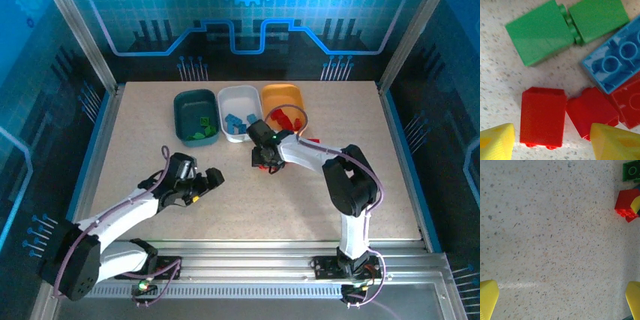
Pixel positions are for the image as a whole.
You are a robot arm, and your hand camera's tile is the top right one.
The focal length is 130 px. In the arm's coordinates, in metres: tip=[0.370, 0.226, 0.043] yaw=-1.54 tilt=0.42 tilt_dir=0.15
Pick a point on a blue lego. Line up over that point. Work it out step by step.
Blue lego: pixel (620, 60)
Where the gripper would land: (552, 129)
Gap right in the image ≈ 0.050 m
Gap up in the image ≈ 0.050 m
Image right, in the arm's axes = (cos(yaw), sin(yaw)) = (cos(-1.54), sin(-1.54)) = (0.031, -1.000)
Image up, in the arm's axes = (-sin(yaw), cos(yaw)) = (1.000, 0.031)
Move = gap right · image right + gap up · image up = 0.050 · (0.031, -1.000) + 0.050 · (1.000, 0.031) = (0.052, -0.048) m
New position = tip + move = (0.370, 0.226) + (0.052, -0.048) = (0.422, 0.178) m
Length of the move = √(0.052² + (-0.048)²) = 0.071 m
Lined up to begin with (within 0.02 m)? 0.071 ≥ 0.02, so no
